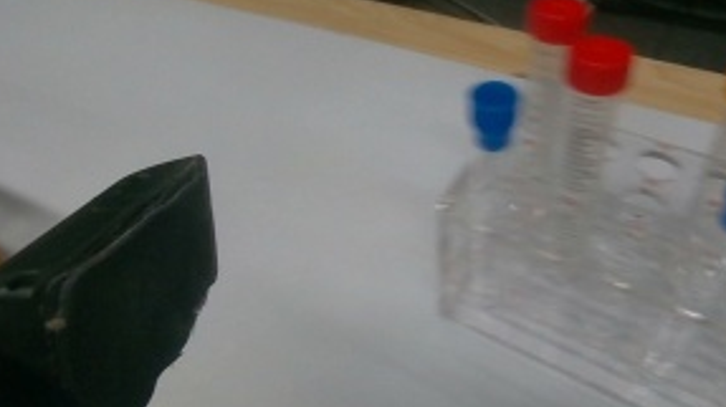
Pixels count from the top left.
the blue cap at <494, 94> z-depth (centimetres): 17.4
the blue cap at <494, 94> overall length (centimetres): 2.2
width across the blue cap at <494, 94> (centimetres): 1.3
